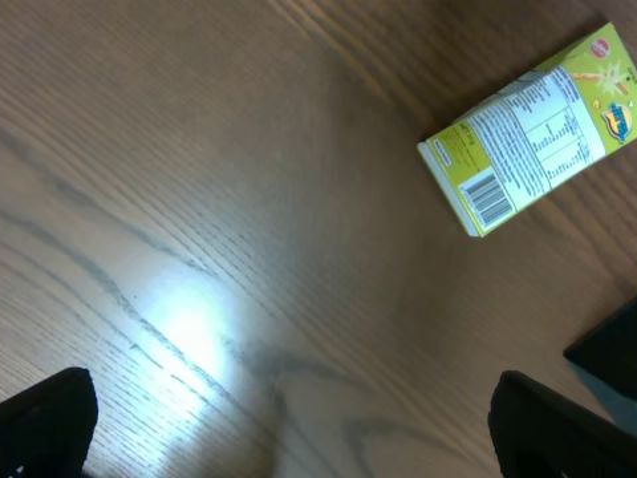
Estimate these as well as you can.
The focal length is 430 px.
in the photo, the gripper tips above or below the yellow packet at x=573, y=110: below
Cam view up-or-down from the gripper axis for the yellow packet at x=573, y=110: up
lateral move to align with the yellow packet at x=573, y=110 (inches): right by 7.6
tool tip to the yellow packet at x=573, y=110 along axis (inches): 8.9
